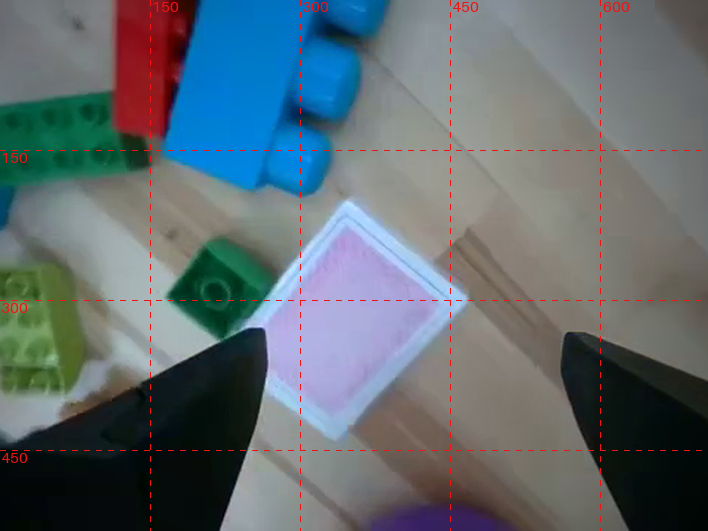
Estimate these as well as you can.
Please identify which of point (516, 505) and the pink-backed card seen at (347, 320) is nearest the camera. the pink-backed card seen at (347, 320)
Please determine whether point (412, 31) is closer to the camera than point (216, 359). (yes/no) no
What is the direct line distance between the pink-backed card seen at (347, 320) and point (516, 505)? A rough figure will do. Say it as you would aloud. fourteen centimetres
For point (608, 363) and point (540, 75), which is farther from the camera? point (540, 75)
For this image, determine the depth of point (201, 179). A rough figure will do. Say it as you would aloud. twenty-one centimetres
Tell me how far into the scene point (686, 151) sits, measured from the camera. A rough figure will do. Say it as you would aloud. nineteen centimetres
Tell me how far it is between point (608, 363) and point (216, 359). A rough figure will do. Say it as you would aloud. seven centimetres
